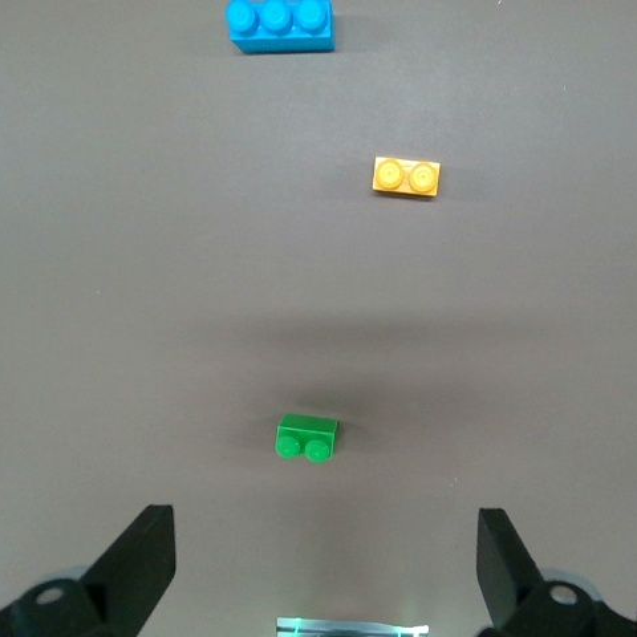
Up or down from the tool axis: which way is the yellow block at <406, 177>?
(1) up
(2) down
1
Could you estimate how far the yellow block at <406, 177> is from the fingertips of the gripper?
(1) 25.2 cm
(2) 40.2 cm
2
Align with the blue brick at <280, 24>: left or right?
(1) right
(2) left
2
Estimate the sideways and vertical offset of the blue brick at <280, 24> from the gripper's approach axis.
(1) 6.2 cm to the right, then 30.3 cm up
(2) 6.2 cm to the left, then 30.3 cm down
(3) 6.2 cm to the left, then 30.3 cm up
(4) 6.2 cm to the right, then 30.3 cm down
3
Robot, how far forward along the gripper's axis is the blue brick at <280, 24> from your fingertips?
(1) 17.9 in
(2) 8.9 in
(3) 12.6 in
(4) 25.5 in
3
